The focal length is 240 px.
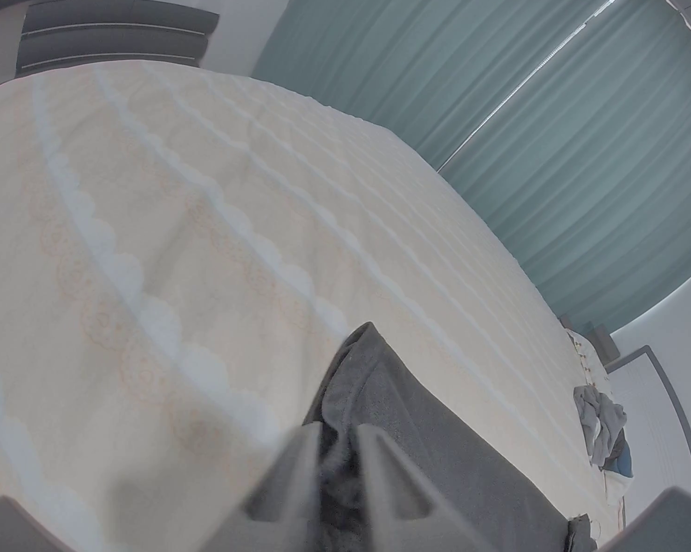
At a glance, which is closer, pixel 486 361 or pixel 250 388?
pixel 250 388

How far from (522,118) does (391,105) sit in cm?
75.4

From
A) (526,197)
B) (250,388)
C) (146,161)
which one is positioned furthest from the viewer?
(526,197)

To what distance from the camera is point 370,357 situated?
0.430 ft

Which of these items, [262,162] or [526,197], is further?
[526,197]

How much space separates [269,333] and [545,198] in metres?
1.66

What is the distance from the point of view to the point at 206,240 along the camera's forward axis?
0.406 ft

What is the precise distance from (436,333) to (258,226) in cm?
16.6

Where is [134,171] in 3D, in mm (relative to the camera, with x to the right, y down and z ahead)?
(-132, -71, 118)

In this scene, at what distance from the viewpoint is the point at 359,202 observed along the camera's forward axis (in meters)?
0.27

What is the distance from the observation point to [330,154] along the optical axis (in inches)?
12.85

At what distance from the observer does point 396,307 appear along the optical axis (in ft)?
0.62

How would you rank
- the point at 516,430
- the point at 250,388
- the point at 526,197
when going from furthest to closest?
the point at 526,197 → the point at 516,430 → the point at 250,388

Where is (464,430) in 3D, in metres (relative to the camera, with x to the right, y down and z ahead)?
(0.084, 0.105, 0.137)

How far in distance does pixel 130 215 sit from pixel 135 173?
41 millimetres

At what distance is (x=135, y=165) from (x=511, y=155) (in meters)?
1.61

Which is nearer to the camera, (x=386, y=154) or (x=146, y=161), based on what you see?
(x=146, y=161)

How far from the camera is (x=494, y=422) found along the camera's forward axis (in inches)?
6.96

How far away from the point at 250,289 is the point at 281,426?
0.230 ft

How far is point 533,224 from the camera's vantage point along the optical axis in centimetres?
123.9

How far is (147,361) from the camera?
0.07m

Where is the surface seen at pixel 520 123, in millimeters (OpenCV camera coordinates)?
(953, -869, 1051)

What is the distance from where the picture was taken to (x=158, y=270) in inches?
3.79
